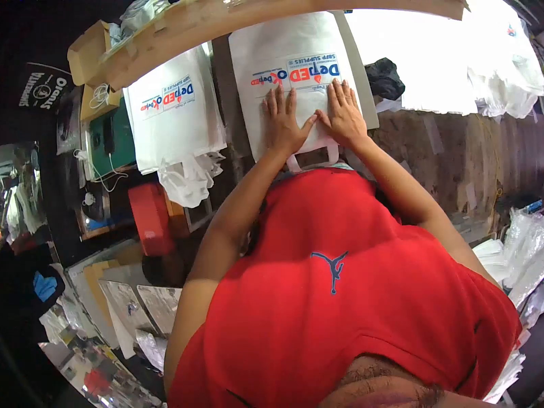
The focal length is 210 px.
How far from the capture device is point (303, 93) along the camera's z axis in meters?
0.464

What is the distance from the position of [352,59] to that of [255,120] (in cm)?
30.2

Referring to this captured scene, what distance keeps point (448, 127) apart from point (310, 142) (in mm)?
1457

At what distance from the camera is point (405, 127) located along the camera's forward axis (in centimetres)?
118.3

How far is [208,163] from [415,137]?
4.524 feet

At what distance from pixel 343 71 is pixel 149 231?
1.132 metres

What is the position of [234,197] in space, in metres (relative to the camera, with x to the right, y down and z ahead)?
(-0.072, -0.013, 0.400)

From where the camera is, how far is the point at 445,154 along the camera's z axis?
46.38 inches

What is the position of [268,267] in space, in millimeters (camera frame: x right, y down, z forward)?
(-5, 73, 238)

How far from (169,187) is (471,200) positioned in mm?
2098

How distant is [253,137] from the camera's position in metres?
0.513

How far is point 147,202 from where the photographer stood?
0.982m

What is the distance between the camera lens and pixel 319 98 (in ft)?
1.518

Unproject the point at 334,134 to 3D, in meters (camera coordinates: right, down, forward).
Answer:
(0.145, -0.164, 0.459)

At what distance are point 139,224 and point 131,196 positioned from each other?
16.0 cm

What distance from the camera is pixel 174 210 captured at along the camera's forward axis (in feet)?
3.461

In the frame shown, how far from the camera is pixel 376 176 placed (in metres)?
0.413

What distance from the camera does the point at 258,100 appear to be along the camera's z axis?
0.483 metres
